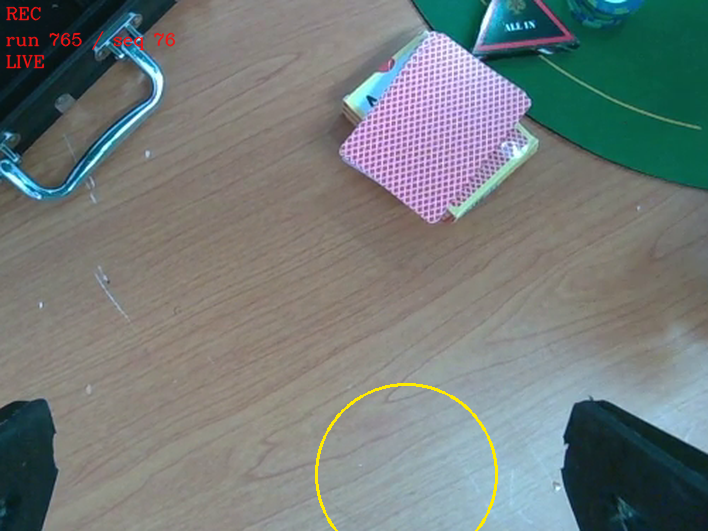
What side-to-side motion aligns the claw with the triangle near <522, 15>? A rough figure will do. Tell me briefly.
Probably 13 cm to the right.
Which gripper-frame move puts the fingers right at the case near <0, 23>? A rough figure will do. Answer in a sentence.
You'd move 18 cm to the left, 5 cm up and 27 cm forward.
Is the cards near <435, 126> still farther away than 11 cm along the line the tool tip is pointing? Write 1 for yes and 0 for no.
1
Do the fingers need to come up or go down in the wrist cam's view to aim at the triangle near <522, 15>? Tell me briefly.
Direction: up.
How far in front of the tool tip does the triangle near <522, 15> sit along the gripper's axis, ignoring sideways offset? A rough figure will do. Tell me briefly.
The triangle near <522, 15>: 28 cm.
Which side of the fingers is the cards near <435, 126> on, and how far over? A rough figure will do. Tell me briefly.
7 cm to the right, more or less.
